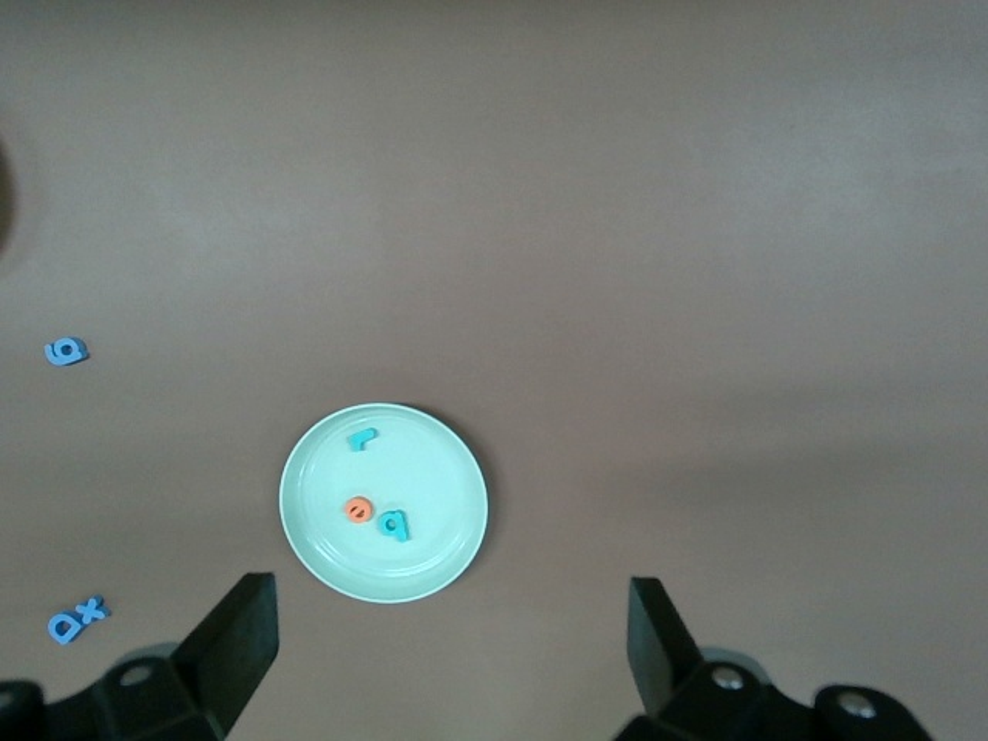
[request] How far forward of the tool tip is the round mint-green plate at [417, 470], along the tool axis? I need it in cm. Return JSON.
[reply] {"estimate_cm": 40.8}
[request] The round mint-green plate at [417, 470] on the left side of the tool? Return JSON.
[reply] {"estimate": true}
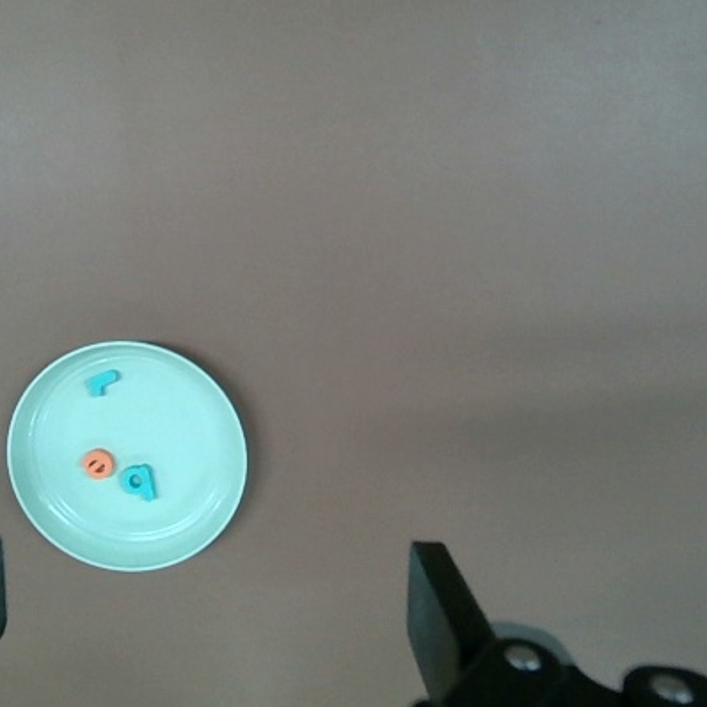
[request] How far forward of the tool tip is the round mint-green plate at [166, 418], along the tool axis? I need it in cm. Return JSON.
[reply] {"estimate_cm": 40.8}
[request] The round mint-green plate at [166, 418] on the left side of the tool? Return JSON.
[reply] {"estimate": true}
